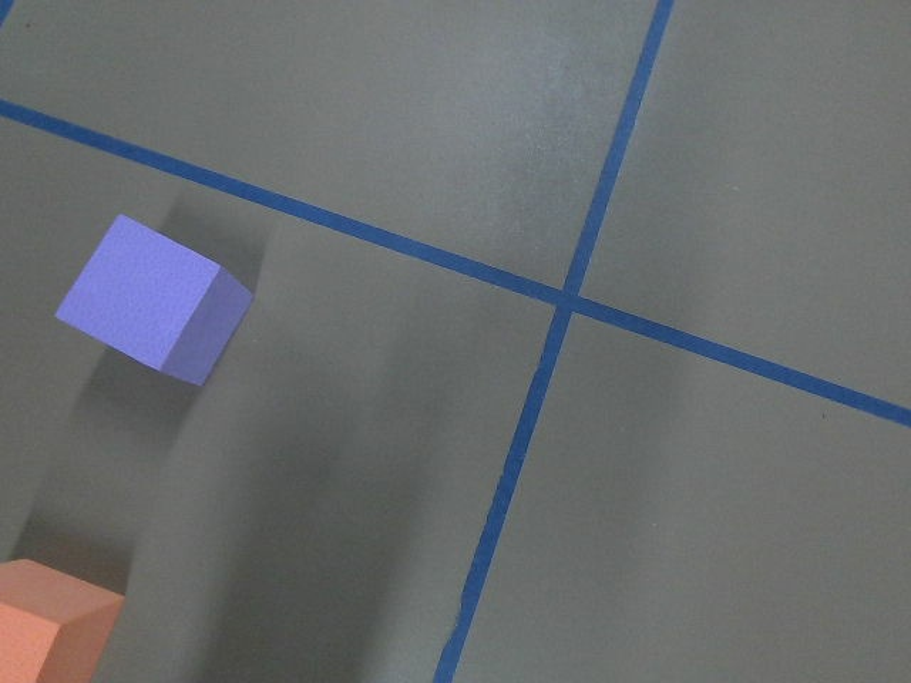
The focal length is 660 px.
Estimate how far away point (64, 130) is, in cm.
40.5
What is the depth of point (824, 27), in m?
0.43
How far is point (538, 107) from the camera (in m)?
0.42
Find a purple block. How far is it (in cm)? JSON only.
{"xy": [150, 298], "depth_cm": 32.6}
